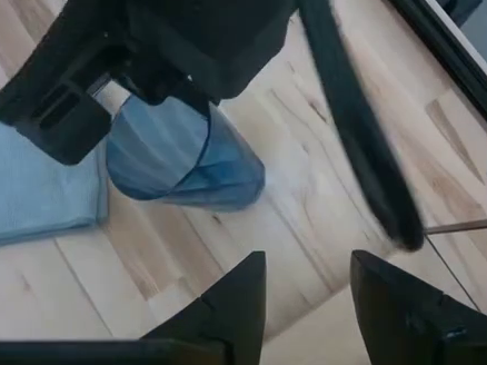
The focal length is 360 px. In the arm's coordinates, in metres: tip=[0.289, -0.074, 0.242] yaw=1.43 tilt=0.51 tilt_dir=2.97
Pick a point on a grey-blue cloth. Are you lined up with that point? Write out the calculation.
Grey-blue cloth: pixel (23, 198)
Where the gripper would land: (279, 258)
Gap right in the image: about -0.254 m
Gap up in the image: about 0.058 m
Image right, in the arm's axes = (cos(yaw), sin(yaw)) = (cos(1.43), sin(1.43)) = (0.140, 0.990)
Image up, in the arm's axes = (-sin(yaw), cos(yaw)) = (-0.990, 0.140)
Move = gap right * image right + gap up * image up = -0.254 * (0.140, 0.990) + 0.058 * (-0.990, 0.140) = (-0.093, -0.243) m
New position = tip + move = (0.289, -0.074) + (-0.093, -0.243) = (0.196, -0.317) m
Length of the move = sqrt((-0.093)^2 + (-0.243)^2) = 0.260 m
Lined up (within 0.02 m)? 0.260 >= 0.02, so no
